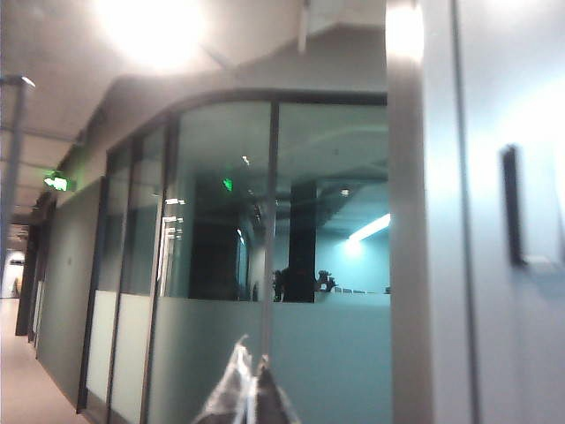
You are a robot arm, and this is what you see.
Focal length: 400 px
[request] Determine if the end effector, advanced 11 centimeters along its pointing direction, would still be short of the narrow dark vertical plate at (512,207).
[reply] Yes.
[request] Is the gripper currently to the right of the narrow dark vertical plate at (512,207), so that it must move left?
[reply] No.
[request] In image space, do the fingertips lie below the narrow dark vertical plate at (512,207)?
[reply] Yes.
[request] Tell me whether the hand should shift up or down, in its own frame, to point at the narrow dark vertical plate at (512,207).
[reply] Down.
